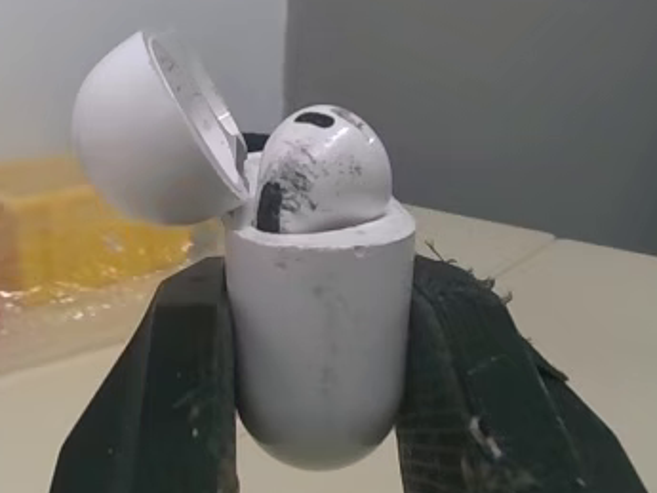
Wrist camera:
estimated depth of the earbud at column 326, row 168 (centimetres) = 7.4
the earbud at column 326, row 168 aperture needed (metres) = 0.013
